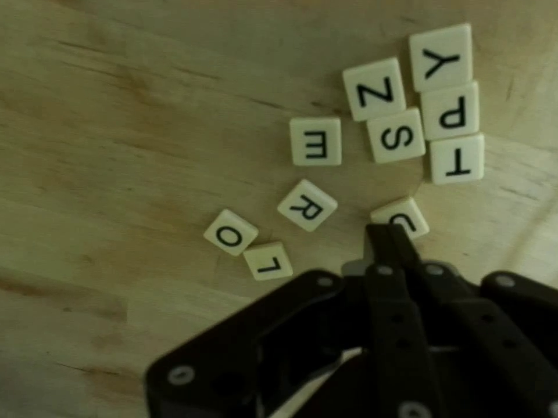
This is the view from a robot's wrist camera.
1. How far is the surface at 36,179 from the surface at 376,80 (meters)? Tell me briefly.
Looks like 0.152 metres.
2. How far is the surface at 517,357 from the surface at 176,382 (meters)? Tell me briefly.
Looks like 0.067 metres.
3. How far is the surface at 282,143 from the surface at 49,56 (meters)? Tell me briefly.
Looks like 0.090 metres.
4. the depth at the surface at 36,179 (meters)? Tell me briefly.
I'd estimate 0.195 metres.
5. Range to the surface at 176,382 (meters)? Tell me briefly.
That's 0.085 metres.
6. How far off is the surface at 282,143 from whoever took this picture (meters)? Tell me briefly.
The depth is 0.166 metres.
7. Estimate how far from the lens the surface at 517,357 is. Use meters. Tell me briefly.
It's 0.080 metres away.
